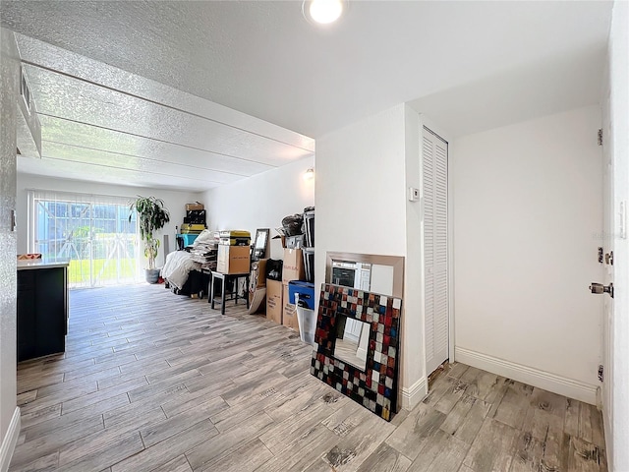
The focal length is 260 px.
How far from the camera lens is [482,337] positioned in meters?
2.43

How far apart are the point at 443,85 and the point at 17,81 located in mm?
2882

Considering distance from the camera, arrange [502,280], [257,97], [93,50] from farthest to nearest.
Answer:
[502,280], [257,97], [93,50]

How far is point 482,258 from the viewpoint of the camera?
96.3 inches

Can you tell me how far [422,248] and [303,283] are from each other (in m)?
1.55

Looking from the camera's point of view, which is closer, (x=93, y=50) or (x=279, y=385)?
(x=93, y=50)

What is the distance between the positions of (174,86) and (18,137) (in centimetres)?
209

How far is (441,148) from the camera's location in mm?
2434

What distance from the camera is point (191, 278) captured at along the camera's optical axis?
5.12 meters

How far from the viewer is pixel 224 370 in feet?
7.74

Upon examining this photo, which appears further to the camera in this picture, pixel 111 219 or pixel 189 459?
pixel 111 219

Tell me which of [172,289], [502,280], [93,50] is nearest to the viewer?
[93,50]

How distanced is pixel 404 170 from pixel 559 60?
0.98m

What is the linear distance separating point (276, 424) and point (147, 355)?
1.73m

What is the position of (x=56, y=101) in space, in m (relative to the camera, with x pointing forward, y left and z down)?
(2.38, 2.37, -1.23)

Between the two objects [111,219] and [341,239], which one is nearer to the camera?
[341,239]

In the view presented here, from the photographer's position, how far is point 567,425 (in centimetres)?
169

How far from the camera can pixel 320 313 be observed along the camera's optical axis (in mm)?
2359

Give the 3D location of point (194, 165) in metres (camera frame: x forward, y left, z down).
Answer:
(4.55, 2.11, -1.23)

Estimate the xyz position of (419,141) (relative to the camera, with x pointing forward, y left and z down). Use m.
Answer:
(2.08, -0.84, -0.76)

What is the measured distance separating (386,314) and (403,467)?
2.81 ft

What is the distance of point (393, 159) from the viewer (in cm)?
198

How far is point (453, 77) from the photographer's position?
1615mm
